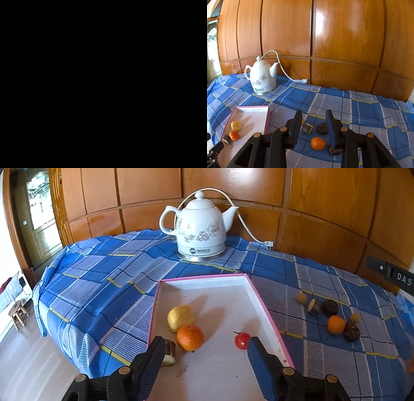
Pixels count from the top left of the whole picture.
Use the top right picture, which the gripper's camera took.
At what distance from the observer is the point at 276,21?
1.385 feet

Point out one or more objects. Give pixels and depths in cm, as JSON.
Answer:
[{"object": "plug", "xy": [304, 80], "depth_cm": 52.5}]

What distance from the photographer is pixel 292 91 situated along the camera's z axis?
46.3 cm

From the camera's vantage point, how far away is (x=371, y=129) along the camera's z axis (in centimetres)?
24.9

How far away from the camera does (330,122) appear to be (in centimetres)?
8.6

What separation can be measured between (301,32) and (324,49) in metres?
0.155

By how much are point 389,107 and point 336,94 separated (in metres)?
0.328

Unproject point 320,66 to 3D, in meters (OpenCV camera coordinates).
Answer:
(0.057, -0.097, 0.490)

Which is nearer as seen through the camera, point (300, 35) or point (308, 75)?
point (300, 35)

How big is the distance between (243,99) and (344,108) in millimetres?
510

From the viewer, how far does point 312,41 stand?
0.439 meters

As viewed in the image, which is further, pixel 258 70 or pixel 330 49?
pixel 330 49

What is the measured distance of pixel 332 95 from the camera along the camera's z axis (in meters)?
0.439

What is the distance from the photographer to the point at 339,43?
15.71 inches

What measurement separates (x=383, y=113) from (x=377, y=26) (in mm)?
424

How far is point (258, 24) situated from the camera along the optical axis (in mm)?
456

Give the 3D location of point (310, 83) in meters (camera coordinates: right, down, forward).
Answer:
(0.001, -0.004, 0.561)

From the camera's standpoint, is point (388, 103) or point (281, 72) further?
point (281, 72)
